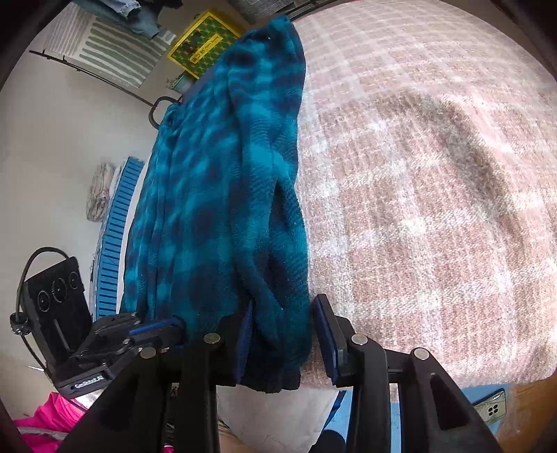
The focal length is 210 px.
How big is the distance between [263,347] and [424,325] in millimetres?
98

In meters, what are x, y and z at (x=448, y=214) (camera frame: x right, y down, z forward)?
(0.097, -0.015, 0.095)

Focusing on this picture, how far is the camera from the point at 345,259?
0.129 meters

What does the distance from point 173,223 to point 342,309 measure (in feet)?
0.717

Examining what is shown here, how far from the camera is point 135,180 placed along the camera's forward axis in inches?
70.52

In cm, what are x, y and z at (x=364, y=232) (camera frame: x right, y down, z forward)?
(5.2, -0.5, 12.6)

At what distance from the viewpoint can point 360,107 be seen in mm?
145

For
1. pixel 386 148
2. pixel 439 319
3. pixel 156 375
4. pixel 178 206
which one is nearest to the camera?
pixel 156 375

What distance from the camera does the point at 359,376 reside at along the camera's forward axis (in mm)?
60

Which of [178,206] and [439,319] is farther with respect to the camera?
[178,206]

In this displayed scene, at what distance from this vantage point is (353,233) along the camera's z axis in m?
0.130

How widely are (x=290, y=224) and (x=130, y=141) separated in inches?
88.72

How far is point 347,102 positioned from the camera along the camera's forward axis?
0.153m

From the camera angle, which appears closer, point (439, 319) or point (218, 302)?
point (439, 319)

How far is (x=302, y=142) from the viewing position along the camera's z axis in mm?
172

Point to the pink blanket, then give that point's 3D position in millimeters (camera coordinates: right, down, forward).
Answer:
[434, 174], at (96, -41, 103)

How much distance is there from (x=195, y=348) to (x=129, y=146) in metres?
2.361

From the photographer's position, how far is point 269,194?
14.3 cm
